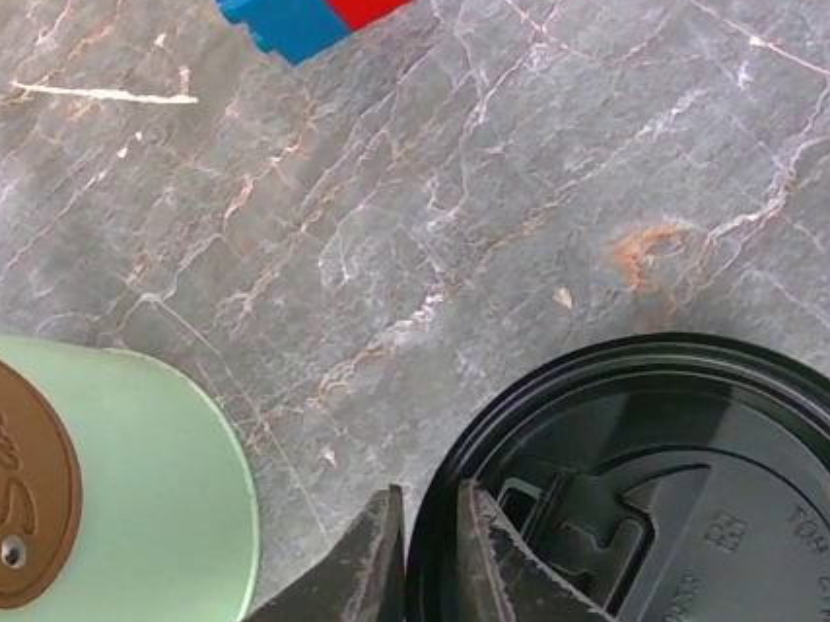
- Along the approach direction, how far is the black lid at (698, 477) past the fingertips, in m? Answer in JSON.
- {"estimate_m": 0.013}
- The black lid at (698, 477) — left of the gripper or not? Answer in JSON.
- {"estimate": false}
